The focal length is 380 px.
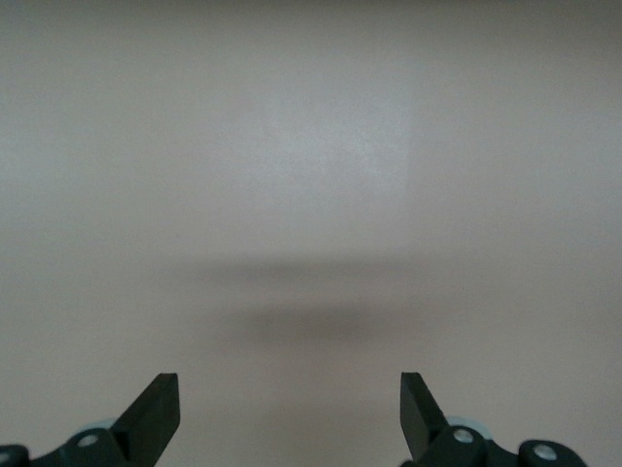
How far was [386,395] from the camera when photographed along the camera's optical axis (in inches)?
21.48

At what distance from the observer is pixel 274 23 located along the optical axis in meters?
0.50

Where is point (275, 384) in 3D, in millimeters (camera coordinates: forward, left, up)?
(547, 56, -214)

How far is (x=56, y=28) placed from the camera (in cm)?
50.2

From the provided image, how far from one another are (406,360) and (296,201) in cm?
27.6

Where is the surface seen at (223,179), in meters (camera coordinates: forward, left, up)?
(0.519, 0.125, 0.080)

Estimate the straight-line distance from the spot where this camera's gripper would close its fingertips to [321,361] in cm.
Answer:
39.6

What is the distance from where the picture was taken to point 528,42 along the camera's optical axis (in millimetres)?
496

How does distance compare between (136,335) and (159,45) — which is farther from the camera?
(136,335)

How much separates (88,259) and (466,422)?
59.3cm

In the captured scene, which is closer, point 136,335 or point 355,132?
point 355,132

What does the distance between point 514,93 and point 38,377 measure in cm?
78.8

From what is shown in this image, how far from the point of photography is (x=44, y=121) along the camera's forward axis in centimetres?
51.5

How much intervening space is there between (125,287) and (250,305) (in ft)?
0.59

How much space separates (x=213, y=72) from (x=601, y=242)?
1.914 ft

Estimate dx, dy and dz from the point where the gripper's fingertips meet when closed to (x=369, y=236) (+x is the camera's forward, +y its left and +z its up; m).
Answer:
(0.360, -0.088, 0.063)

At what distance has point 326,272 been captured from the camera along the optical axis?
53.0 cm

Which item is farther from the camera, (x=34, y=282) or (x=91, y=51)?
(x=34, y=282)

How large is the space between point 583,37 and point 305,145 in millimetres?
393

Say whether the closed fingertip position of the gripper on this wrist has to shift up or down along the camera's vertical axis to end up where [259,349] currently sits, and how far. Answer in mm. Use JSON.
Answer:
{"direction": "down", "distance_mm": 99}

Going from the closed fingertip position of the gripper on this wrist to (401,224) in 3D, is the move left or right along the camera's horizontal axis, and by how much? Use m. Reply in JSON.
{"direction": "right", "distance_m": 0.132}

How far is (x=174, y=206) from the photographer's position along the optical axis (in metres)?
0.52

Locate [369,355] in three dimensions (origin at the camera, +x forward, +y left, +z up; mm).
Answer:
(540, -80, -169)

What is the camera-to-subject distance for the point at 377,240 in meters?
0.52

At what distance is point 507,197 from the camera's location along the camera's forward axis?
0.52 metres
